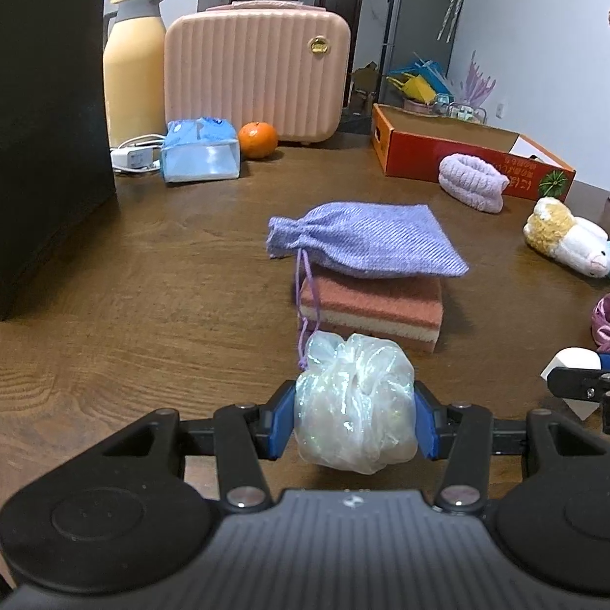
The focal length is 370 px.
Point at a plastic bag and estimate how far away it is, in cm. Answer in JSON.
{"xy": [355, 409], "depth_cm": 12.7}
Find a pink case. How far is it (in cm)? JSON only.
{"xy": [257, 61], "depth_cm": 46.9}
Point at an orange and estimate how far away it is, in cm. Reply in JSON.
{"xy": [257, 136], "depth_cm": 48.7}
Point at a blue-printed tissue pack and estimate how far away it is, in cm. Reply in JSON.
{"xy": [199, 150], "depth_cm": 40.6}
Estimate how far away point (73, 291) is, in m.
0.252
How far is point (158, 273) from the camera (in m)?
0.285
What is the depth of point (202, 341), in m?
0.237
